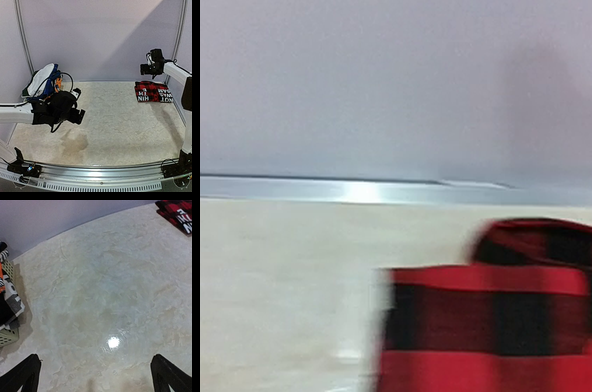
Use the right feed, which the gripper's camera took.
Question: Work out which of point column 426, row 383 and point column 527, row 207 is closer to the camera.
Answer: point column 426, row 383

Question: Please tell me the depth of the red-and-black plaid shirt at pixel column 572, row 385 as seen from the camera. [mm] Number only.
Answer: 239

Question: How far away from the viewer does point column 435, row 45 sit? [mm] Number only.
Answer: 241

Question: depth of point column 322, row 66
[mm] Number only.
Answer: 259

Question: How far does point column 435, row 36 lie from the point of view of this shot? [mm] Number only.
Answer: 236

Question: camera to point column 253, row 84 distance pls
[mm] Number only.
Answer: 276

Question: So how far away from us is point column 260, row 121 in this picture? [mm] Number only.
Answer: 308

